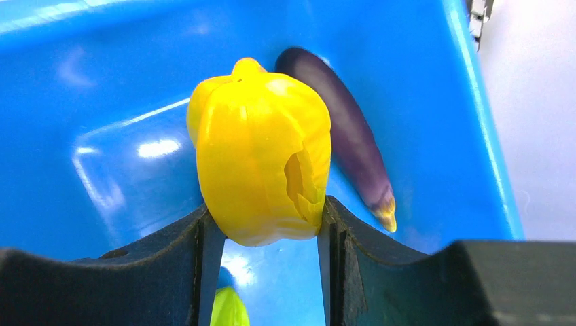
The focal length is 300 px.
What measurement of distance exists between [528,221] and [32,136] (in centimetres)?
43.6

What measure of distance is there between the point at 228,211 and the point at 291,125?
4.0 cm

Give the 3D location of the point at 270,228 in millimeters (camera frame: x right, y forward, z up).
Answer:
(-7, 111, -23)

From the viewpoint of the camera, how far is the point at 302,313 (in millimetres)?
291

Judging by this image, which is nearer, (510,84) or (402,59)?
(402,59)

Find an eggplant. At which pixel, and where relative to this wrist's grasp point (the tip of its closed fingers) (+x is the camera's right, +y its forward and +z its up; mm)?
(353, 136), offset (64, 103, 42)

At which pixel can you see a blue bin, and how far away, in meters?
(102, 101), 0.198 meters

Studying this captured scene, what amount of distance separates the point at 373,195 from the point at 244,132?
221 mm

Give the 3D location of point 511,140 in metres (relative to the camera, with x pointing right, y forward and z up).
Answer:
(0.258, 0.338, 0.029)

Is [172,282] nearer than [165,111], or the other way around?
[172,282]

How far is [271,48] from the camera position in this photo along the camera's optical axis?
0.787 ft

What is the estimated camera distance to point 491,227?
0.222m

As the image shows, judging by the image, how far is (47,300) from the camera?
0.038 m

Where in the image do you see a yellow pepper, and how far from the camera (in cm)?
(261,149), 9.1 cm

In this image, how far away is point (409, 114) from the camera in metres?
0.243

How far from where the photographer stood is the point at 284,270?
0.283 meters

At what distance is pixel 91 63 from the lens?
15.4 centimetres

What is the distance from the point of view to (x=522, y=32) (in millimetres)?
345

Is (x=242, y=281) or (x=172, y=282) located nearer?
(x=172, y=282)
